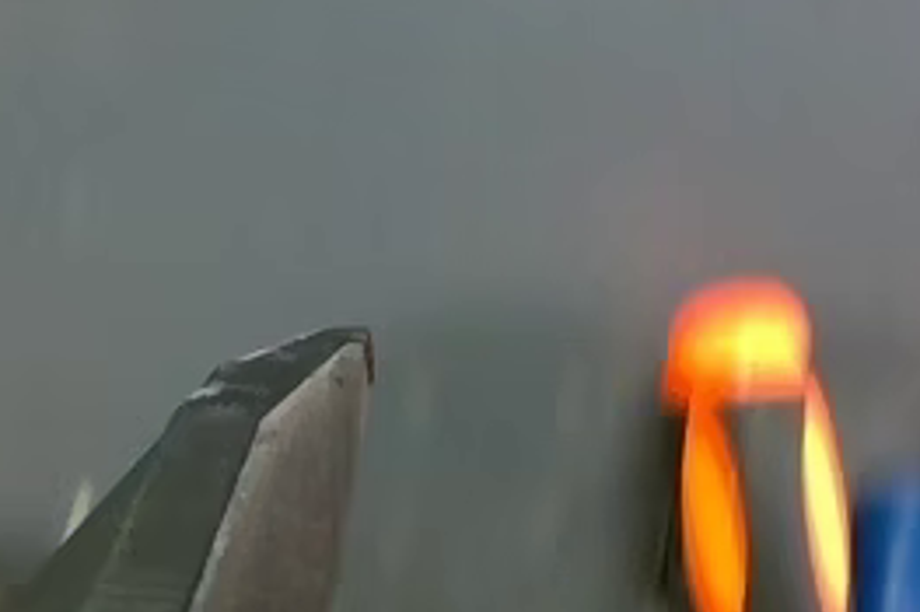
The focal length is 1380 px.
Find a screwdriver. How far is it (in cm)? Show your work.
Pixel: (757, 480)
Edges: (687, 587), (847, 577)
Size in pixels = √((847 - 687)² + (587 - 577)²) = 160 px
True size ≈ 2.3 cm
Distance = focal length × true size / size in pixels = 1380 × 2.3 / 160 = 19.8 cm
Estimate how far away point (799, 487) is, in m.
0.198
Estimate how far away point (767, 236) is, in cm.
22.2
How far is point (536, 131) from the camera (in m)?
0.203
